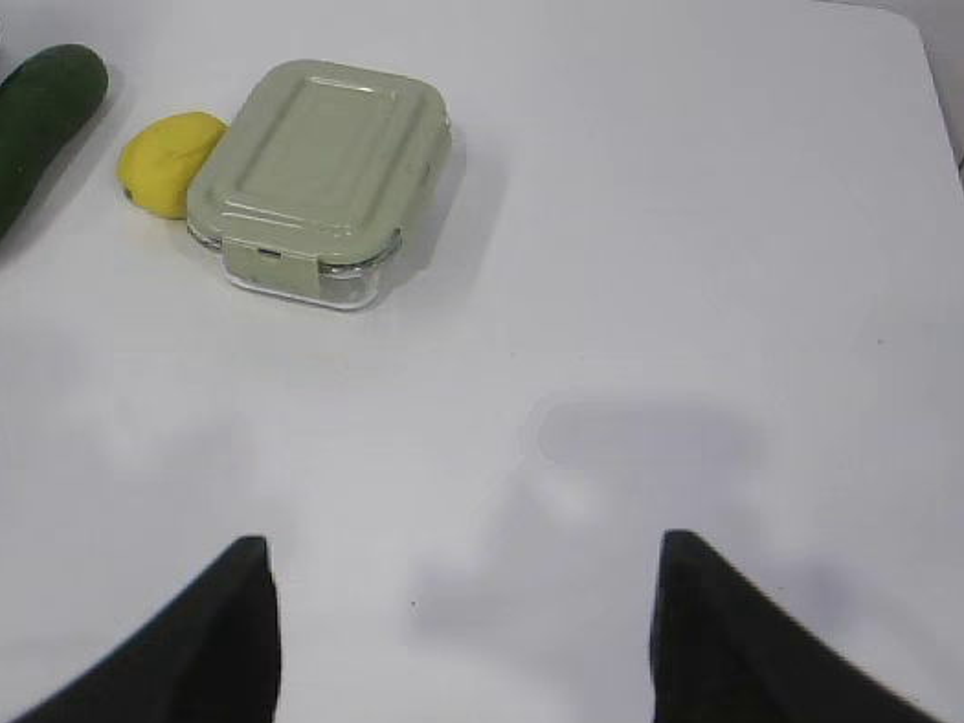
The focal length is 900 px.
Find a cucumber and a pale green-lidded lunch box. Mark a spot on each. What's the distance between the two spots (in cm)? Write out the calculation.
Cucumber: at (44, 101), depth: about 49.1 cm
Pale green-lidded lunch box: at (316, 182), depth: about 42.7 cm
Difference across the image: about 16.8 cm
Depth difference = 49.1 - 42.7 = 6.4 cm
Straight-line distance = sqrt(difference across the image^2 + depth difference^2) = sqrt(16.8^2 + 6.4^2) = 18.0 cm
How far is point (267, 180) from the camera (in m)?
0.427
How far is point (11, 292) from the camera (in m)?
0.454
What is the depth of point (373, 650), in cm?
35.5
